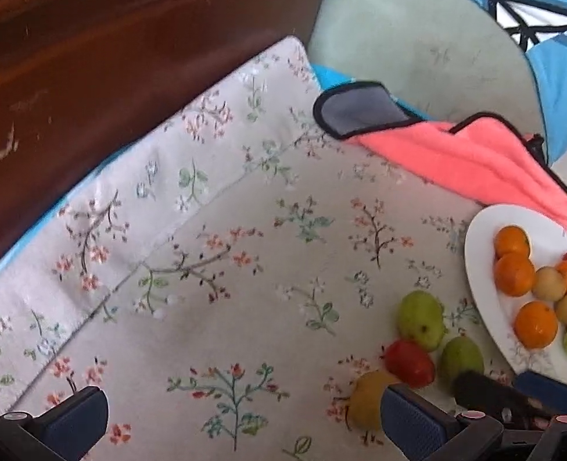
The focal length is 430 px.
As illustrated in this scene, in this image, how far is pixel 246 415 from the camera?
19.6 cm

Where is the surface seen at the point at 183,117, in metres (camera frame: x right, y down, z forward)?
(-0.065, -0.077, 0.281)

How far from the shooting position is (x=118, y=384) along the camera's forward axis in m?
0.193

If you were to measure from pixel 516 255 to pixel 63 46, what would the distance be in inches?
12.27

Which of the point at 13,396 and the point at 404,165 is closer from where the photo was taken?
the point at 13,396

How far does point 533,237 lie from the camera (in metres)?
0.349

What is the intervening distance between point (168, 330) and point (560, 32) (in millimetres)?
443

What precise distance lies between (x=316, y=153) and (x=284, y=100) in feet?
0.189

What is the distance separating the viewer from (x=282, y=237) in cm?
27.7

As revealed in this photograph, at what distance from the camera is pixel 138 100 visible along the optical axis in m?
0.251

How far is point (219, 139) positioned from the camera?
0.301 meters

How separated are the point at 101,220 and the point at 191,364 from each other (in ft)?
0.317

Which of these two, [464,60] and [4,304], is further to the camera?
[464,60]

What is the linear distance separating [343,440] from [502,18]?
16.12 inches

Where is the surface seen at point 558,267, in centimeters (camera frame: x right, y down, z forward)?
(22.8, 2.3, 30.6)

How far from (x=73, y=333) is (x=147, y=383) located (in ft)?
0.162

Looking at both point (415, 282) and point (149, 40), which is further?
point (415, 282)

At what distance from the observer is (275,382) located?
211 millimetres

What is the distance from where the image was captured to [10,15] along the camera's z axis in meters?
0.123

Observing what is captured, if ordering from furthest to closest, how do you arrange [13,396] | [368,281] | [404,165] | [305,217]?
[404,165] > [305,217] > [368,281] > [13,396]

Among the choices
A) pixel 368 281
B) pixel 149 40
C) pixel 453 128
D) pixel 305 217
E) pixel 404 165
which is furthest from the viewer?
pixel 453 128

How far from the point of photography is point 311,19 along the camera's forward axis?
43.6 cm

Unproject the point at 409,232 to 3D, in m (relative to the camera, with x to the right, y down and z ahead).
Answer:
(0.094, 0.000, 0.313)
